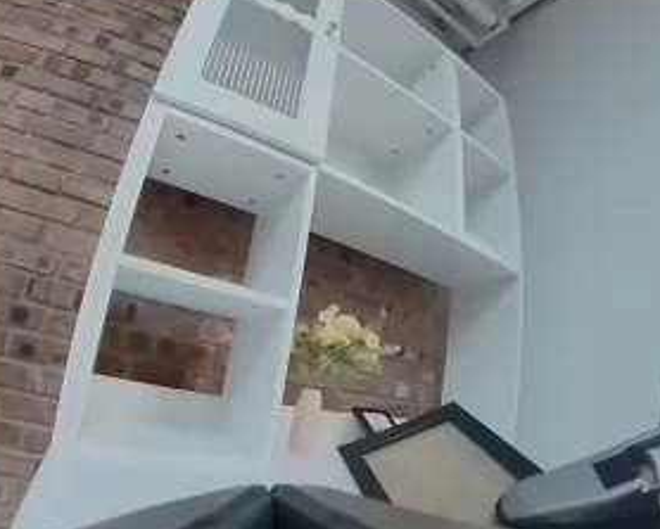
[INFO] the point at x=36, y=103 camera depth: 61.0 centimetres
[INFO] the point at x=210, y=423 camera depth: 61.3 centimetres
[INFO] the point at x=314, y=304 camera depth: 92.6 centimetres
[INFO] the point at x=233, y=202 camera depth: 73.6 centimetres
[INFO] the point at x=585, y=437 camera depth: 92.3 centimetres
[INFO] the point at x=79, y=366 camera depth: 34.7 centimetres
